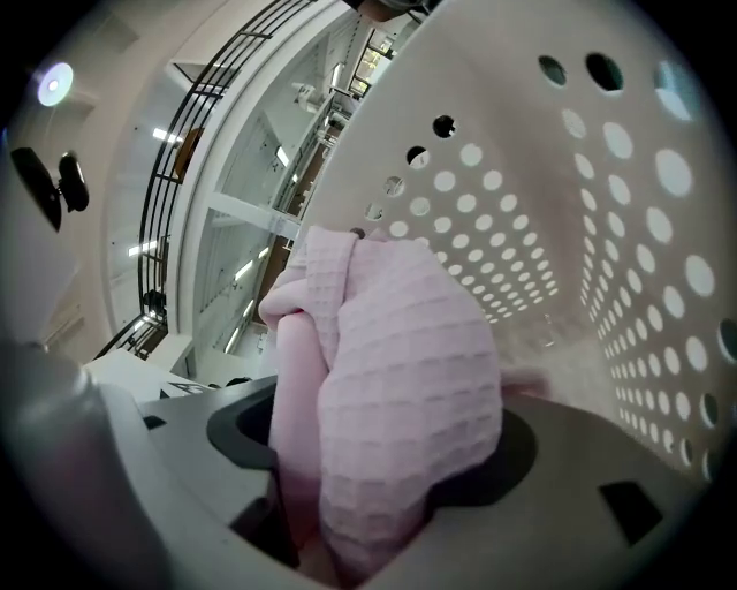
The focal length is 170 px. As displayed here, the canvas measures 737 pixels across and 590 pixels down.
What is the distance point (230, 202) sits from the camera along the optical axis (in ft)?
5.992

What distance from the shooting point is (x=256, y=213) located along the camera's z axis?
1.979 meters

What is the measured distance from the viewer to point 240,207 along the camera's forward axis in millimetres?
1892

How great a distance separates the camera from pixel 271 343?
0.247 m

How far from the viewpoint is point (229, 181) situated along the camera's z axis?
2000 mm

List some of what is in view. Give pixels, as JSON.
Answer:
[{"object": "cloth", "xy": [393, 391]}]
